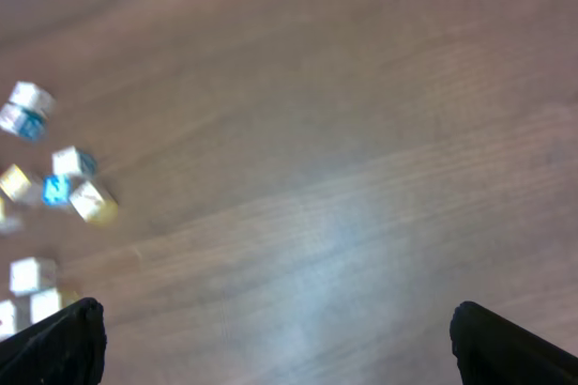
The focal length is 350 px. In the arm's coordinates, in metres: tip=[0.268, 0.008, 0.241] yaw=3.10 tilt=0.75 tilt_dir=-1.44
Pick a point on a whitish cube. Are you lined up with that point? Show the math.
Whitish cube: at (73, 164)
Where the gripper would land, going straight down: (330, 305)
Offset right in the picture ≈ -0.290 m
Offset up in the picture ≈ 0.155 m
Picture right, in the arm's axes = (cos(yaw), sin(yaw)) = (cos(3.10), sin(3.10)) = (-0.999, 0.042)
Picture up, in the arm's axes = (-sin(yaw), cos(yaw)) = (-0.042, -0.999)
Move = offset right × picture right + offset up × picture up = -0.290 × (-0.999, 0.042) + 0.155 × (-0.042, -0.999) = (0.283, -0.167) m
Goal = tip + move = (0.268, 0.008) + (0.283, -0.167) = (0.551, -0.159) m
Length of the move = √(0.283² + (-0.167)²) = 0.329 m
Lined up (within 0.02 m)? 0.329 ≥ 0.02, so no
